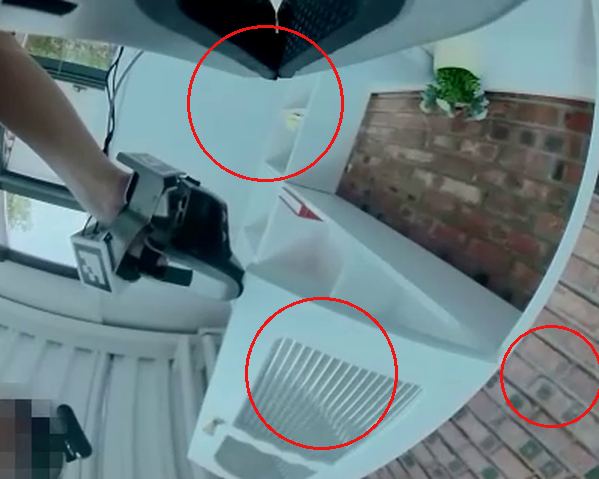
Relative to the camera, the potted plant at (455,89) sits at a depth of thirty-eight centimetres.
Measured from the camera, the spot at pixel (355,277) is forty-three centimetres away.
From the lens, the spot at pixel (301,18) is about six centimetres away.
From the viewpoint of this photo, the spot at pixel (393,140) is seventy-two centimetres away.
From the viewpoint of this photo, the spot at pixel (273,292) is twenty-two centimetres away.
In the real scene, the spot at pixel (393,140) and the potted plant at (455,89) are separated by thirty-four centimetres, point to point.
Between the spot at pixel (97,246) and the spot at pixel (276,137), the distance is eighty-eight centimetres.
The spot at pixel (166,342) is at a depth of one hundred fifty-five centimetres.
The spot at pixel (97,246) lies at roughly eighteen centimetres from the camera.
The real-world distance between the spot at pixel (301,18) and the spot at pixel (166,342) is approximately two hundred centimetres.
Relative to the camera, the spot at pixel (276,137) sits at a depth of ninety-two centimetres.
